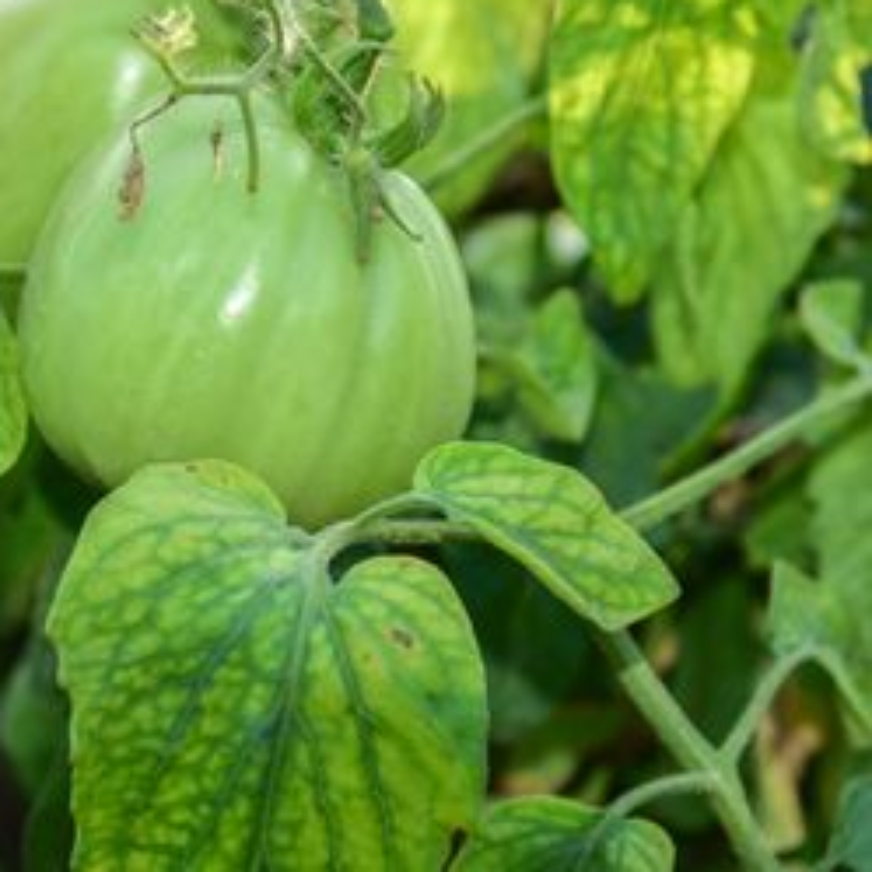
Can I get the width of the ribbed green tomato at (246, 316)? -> 2.4 inches
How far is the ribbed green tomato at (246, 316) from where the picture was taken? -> 24.0 inches
